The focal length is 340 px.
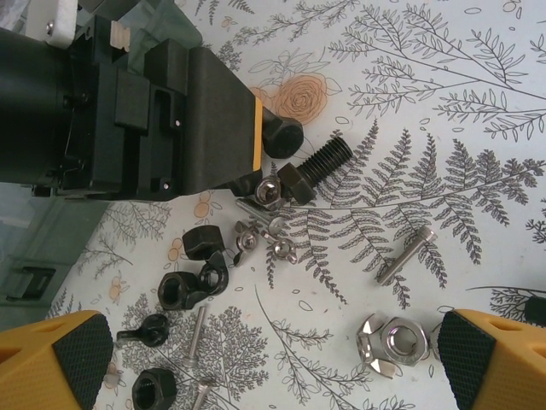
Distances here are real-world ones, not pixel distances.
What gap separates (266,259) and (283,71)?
13.1 cm

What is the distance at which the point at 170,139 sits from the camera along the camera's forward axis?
0.134m

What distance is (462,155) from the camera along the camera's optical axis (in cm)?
16.4

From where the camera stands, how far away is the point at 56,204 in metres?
0.247

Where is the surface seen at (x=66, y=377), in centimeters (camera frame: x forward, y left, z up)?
(7.6, 4.7, -3.9)

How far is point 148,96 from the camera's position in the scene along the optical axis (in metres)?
0.120

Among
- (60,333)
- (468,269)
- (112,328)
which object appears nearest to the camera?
(60,333)

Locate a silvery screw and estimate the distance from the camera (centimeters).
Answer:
(405, 255), 15.9 centimeters

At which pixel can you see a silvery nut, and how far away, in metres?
(395, 342), 0.152 metres

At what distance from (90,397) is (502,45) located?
0.225 meters

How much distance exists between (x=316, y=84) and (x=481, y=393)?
188mm

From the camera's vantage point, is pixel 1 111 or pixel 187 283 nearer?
pixel 1 111

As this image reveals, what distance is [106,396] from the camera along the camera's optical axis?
8.95 inches

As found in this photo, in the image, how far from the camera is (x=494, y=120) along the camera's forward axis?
16.2 centimetres

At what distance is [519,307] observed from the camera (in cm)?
13.7

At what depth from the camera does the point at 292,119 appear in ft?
0.653

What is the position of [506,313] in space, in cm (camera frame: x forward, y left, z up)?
(13.9, -9.7, -4.6)

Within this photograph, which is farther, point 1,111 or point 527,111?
point 527,111

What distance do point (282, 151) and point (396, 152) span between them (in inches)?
2.54
